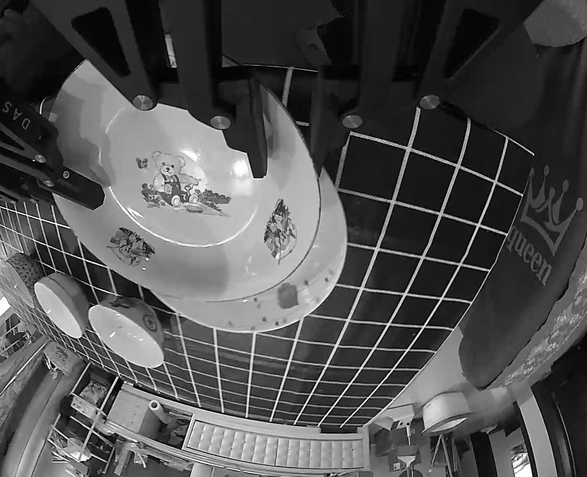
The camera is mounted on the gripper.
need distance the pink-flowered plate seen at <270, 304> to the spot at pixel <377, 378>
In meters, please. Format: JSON {"result_m": 0.230}
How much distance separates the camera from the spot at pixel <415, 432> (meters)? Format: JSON {"result_m": 1.107}
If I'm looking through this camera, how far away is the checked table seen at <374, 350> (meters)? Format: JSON {"result_m": 0.288}
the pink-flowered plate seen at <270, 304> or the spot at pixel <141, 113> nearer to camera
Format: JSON {"result": "spot at pixel <141, 113>"}
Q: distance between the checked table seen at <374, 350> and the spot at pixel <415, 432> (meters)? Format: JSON {"result_m": 1.493}
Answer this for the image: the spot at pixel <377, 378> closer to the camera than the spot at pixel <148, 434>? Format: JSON {"result": true}
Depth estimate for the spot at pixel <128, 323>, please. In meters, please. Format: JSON {"result_m": 0.286}
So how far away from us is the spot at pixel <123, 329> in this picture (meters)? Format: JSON {"result_m": 0.282}
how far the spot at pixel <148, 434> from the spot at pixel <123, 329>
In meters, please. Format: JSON {"result_m": 1.637}
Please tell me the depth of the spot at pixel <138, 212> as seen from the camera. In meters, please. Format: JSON {"result_m": 0.156}
